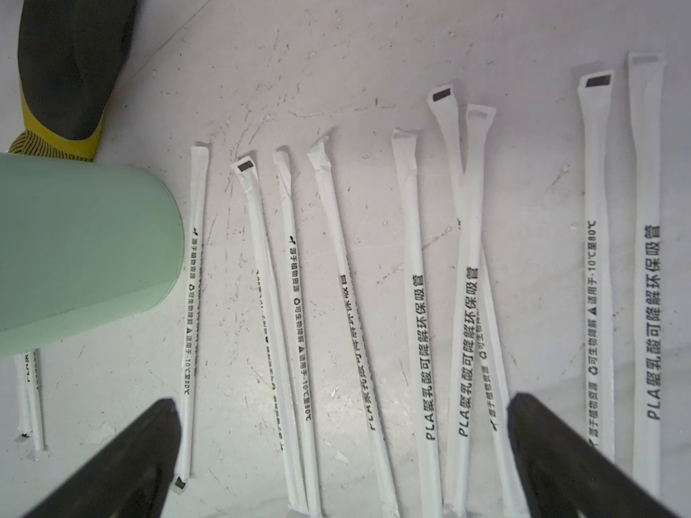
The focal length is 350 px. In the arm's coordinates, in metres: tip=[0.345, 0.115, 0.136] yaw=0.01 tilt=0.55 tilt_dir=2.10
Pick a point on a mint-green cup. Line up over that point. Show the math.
Mint-green cup: pixel (6, 251)
Spot straight below the gripper: (399, 310)
Gap right in the picture ≈ -0.157 m
Gap up in the picture ≈ 0.036 m
Picture right, in the arm's axes = (cos(yaw), sin(yaw)) = (cos(0.01), sin(0.01)) = (1.000, 0.010)
Picture up, in the arm's axes = (-sin(yaw), cos(yaw)) = (-0.010, 1.000)
Move = gap right · picture right + gap up · picture up = -0.157 · (1.000, 0.010) + 0.036 · (-0.010, 1.000) = (-0.157, 0.034) m
Target = tip + move = (0.345, 0.115) + (-0.157, 0.034) = (0.188, 0.149) m
Length of the move = √((-0.157)² + 0.034²) = 0.161 m
Lined up already (within 0.02 m)? 0.161 ≥ 0.02, so no
